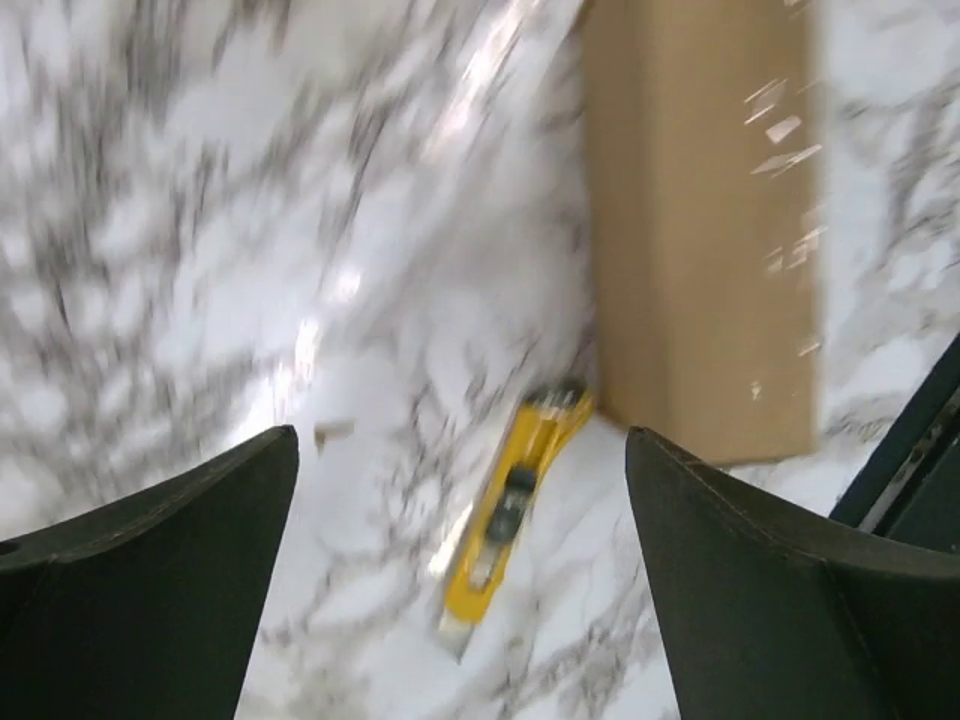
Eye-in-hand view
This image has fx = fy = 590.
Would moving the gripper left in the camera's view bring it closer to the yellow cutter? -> no
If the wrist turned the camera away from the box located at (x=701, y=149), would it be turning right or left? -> left
